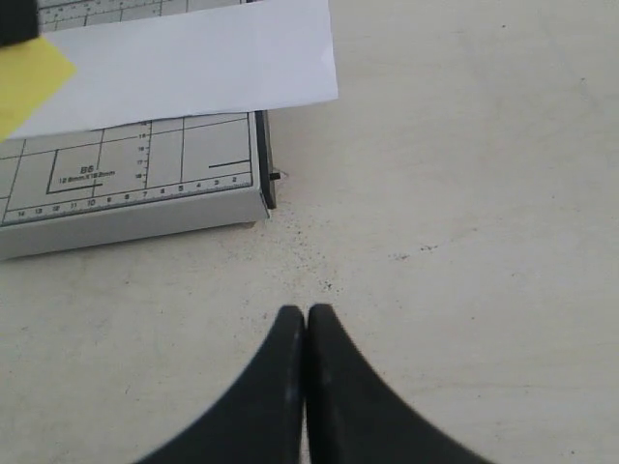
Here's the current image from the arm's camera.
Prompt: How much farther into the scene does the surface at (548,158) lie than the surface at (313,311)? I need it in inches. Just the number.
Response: 6.9

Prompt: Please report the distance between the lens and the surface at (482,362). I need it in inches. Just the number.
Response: 9.1

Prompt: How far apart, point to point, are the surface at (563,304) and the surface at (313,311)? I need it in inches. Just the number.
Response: 7.2

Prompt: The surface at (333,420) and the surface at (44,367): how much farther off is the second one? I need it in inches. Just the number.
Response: 7.5

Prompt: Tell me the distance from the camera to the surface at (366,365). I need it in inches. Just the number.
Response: 3.5

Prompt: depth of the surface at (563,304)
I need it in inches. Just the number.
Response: 9.5

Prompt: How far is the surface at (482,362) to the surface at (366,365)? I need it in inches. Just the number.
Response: 6.6

